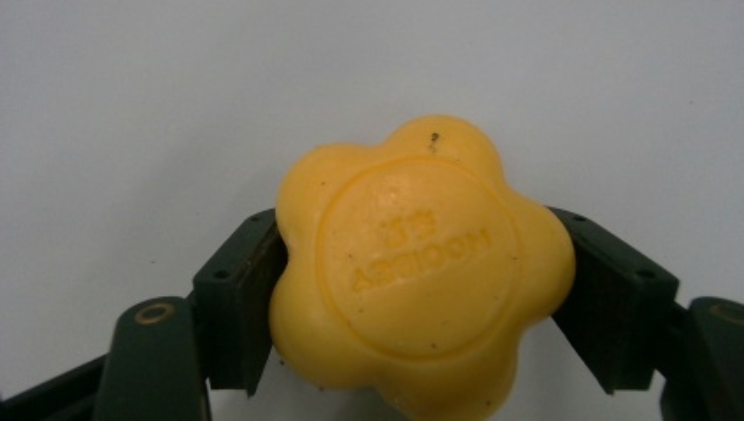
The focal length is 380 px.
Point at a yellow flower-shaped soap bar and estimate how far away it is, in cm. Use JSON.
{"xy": [430, 267], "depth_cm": 6.6}
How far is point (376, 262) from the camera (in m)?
0.067
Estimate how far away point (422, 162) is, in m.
0.071
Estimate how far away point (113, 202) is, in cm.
11.6
